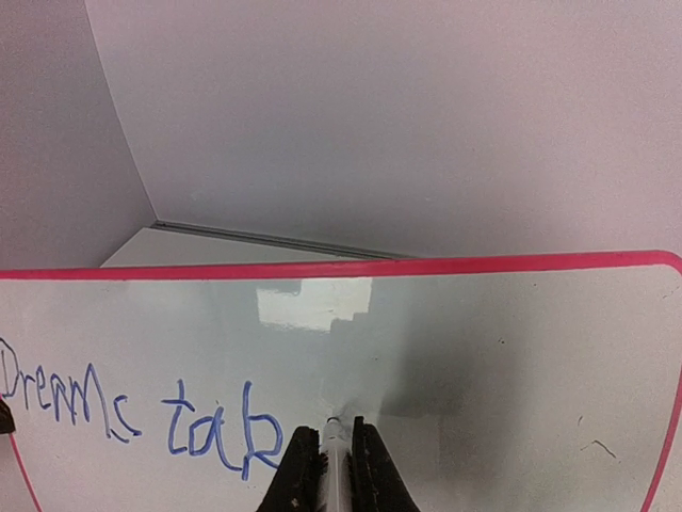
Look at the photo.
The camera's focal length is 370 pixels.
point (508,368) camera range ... 12 cm
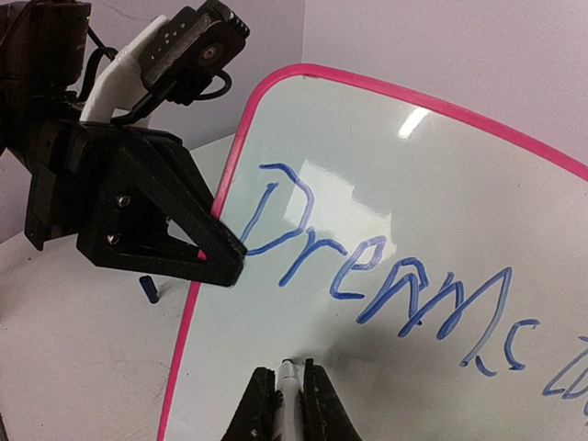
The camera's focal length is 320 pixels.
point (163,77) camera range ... 13 cm
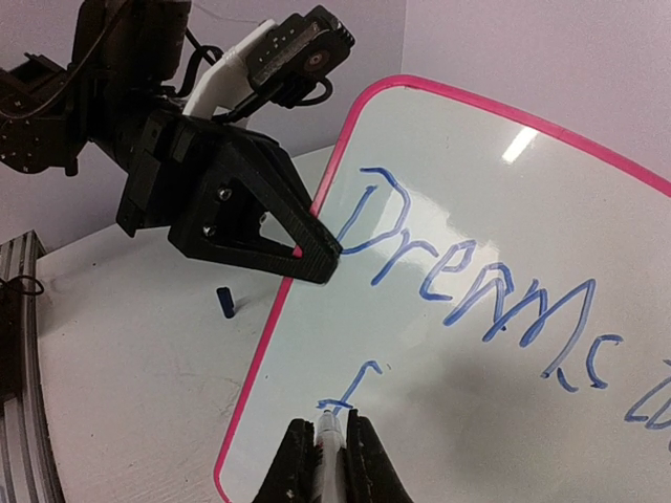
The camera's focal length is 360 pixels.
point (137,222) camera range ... 16 cm
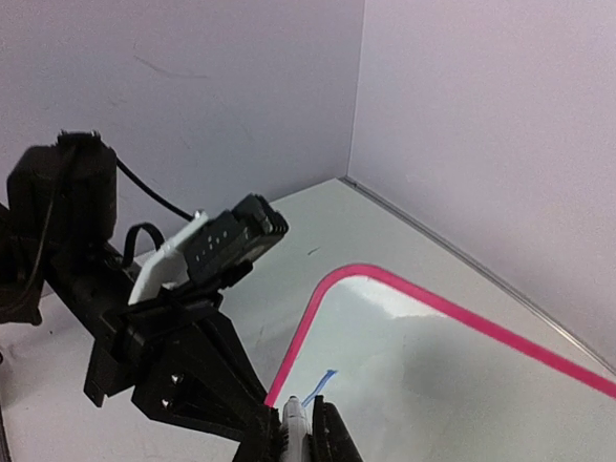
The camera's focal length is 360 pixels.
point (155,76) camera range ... 43 cm
